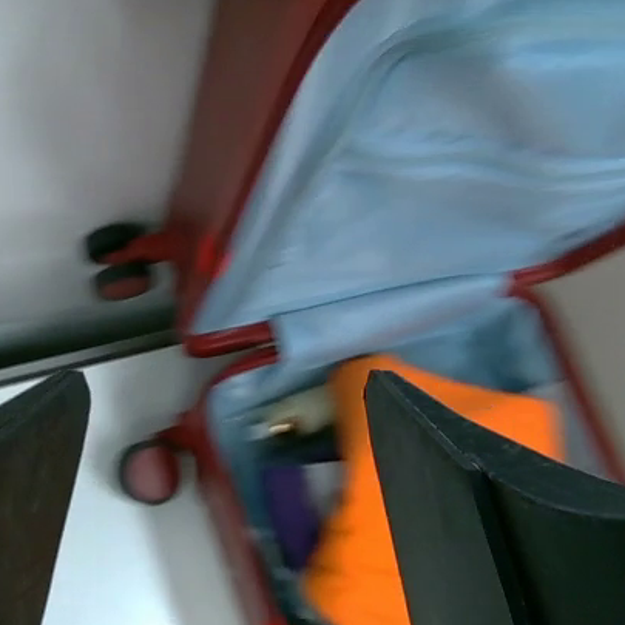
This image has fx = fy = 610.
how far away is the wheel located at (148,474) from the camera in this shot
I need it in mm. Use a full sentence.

Looking through the camera, the wheel located at (148,474) is about 507 millimeters away.

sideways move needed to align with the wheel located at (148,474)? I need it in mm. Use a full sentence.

Laterally, the wheel located at (148,474) lies away from the gripper tips by 77 millimeters left.

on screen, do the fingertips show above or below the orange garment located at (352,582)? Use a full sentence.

The fingertips appear above the orange garment located at (352,582) in the picture.

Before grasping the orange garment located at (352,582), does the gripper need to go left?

no

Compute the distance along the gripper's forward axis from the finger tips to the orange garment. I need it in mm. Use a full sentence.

Moving straight along its axis, the tool tip reaches the level of the orange garment after 50 millimeters.

